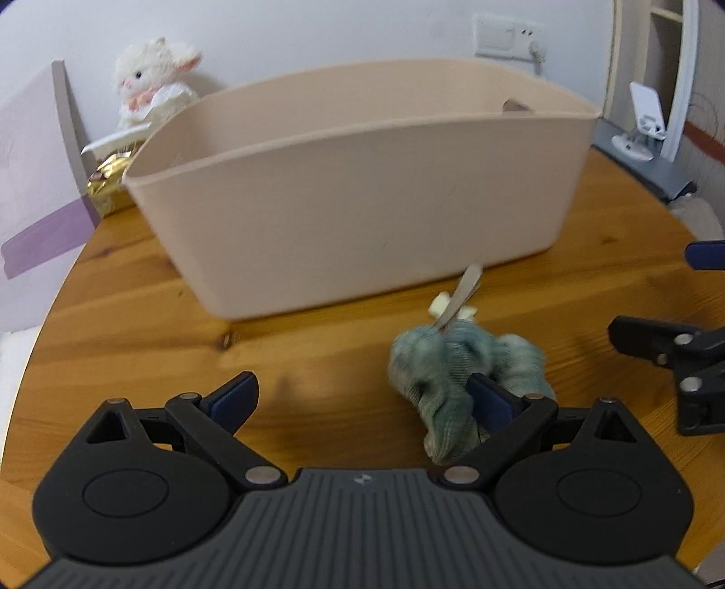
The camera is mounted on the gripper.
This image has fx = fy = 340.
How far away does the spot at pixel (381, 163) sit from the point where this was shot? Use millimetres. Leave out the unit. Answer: 139
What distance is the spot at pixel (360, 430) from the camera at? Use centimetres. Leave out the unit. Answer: 16.2
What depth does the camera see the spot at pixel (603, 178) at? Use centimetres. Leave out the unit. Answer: 32.1
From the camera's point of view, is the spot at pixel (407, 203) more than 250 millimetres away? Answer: no
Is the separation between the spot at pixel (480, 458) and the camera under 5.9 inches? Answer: yes
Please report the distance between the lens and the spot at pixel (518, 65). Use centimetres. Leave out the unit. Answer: 52.3
